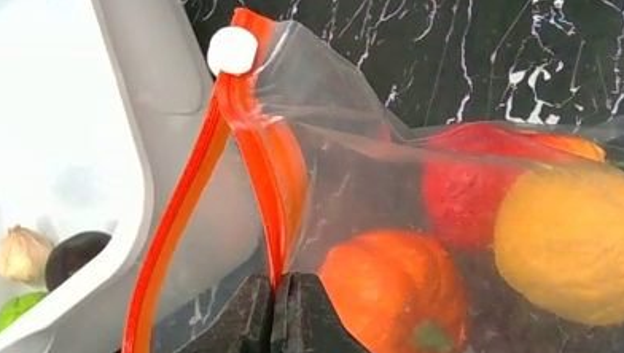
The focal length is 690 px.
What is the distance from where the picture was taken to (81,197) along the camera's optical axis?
1.919 feet

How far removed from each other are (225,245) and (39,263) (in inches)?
8.33

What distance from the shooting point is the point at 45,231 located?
602mm

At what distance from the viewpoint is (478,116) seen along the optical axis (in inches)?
15.82

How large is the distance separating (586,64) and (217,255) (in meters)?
0.245

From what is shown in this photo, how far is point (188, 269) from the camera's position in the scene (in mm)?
434

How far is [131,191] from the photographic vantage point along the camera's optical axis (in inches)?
13.54

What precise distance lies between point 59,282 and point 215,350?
439mm

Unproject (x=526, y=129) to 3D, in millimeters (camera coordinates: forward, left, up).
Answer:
(384, -119, 26)

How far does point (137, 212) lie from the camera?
33.9 cm

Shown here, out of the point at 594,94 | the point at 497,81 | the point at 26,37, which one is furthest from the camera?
the point at 26,37

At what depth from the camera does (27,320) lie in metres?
0.375

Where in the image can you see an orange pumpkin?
(400, 296)

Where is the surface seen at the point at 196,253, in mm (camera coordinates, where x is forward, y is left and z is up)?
(426, 71, -48)

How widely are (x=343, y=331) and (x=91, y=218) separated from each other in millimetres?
501

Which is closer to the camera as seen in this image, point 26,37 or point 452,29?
point 452,29

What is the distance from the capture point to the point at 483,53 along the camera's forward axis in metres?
0.407
